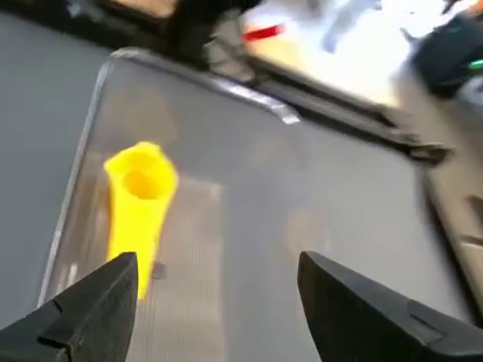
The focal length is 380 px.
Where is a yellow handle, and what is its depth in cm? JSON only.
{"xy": [143, 176], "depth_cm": 28.0}
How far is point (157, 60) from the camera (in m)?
0.402
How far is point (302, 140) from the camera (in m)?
0.449
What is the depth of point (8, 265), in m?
0.240
